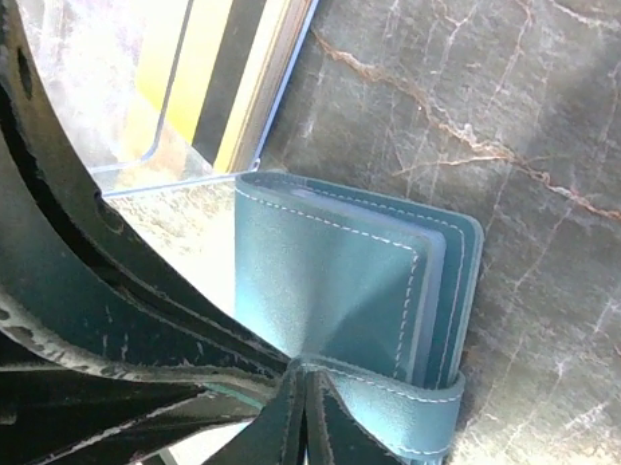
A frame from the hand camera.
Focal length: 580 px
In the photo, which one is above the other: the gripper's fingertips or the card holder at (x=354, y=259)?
The card holder at (x=354, y=259) appears above the gripper's fingertips in the photo.
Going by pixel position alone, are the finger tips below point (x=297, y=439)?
No.
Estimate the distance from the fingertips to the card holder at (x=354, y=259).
It's 3.4 cm.
